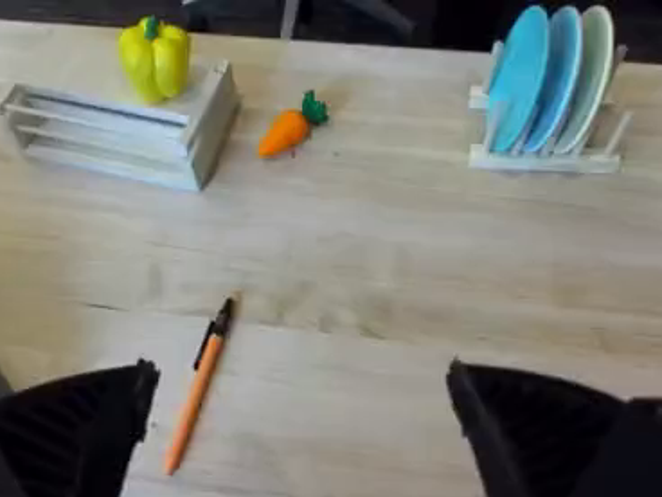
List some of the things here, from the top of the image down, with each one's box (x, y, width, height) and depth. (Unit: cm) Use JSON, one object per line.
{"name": "blue plate", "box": [489, 5, 60, 148], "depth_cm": 53.8}
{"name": "blue plate", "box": [523, 5, 60, 148], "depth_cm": 50.8}
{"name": "yellow bell pepper", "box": [119, 16, 72, 87], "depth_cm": 52.8}
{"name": "white wooden crate", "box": [0, 61, 239, 130], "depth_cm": 58.2}
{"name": "orange toy carrot", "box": [257, 90, 70, 68], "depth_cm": 59.1}
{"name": "orange pen", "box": [164, 297, 72, 178], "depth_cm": 52.1}

